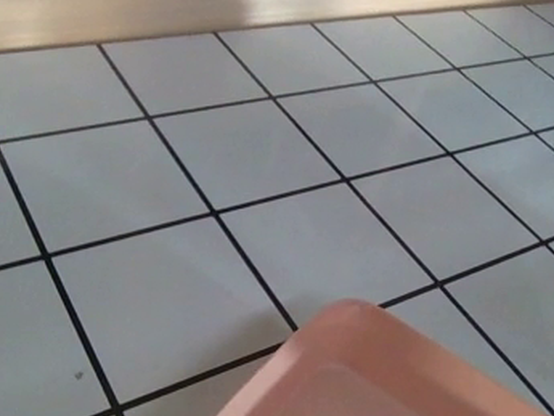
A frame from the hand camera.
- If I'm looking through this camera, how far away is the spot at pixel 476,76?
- 587 mm
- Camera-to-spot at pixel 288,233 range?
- 385 mm
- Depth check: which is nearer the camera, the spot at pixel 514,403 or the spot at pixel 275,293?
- The spot at pixel 514,403
